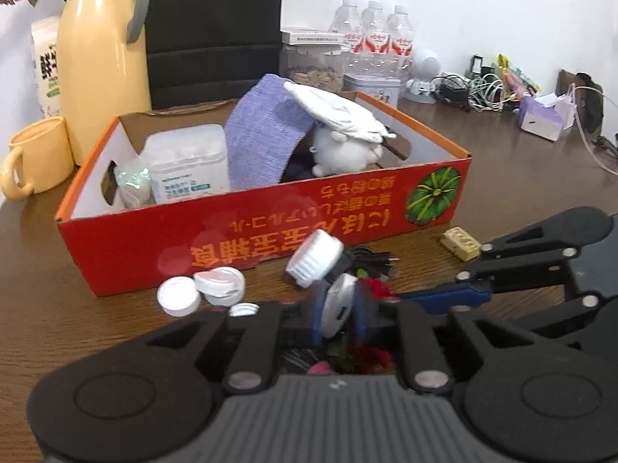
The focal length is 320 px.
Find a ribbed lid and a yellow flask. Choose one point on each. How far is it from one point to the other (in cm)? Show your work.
Ribbed lid: pixel (314, 259), depth ≈ 19.7 cm
Yellow flask: pixel (103, 52), depth ≈ 27.8 cm
Gap across the image ≈ 35.7 cm
Depth gap = 27.8 − 19.7 = 8.1 cm
Distance = √(gap across the image² + depth gap²) = √(35.7² + 8.1²) = 36.6 cm
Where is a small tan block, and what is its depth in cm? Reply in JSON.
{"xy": [460, 243], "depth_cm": 26.1}
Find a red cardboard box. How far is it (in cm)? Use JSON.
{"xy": [257, 231], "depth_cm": 21.0}
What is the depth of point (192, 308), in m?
0.188
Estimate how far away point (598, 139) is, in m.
0.704
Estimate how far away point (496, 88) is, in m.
0.736
